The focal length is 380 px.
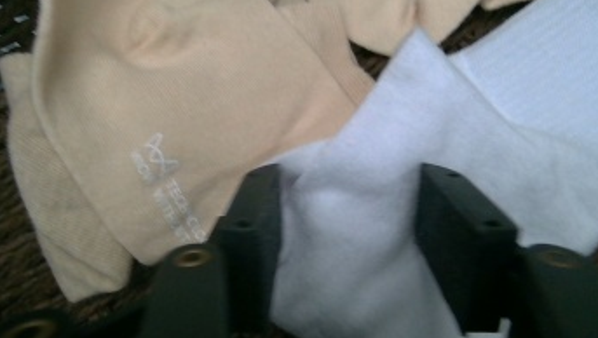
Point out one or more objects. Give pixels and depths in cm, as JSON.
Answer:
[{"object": "white sock", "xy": [351, 260], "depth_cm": 9.0}, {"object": "beige sock", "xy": [157, 96], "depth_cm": 11.2}]

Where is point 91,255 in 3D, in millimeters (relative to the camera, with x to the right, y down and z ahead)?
(-57, 24, 105)

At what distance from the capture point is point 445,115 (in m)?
0.100

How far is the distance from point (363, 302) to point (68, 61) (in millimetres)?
103

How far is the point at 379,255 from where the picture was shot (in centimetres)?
9.1

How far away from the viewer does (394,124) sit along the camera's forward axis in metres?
0.095

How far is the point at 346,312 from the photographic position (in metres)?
0.089

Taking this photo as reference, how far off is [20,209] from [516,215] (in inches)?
5.99

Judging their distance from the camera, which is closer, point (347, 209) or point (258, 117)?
point (347, 209)

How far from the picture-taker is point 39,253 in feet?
0.398

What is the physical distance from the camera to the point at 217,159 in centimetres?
11.0

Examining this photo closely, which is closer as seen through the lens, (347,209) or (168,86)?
(347,209)

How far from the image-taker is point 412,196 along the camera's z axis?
9.5cm

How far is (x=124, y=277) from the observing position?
107 millimetres

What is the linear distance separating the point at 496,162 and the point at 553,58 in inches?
2.02

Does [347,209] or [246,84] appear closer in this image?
[347,209]

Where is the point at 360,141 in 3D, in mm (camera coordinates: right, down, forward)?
(15, -7, 93)

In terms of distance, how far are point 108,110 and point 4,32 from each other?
0.059 meters
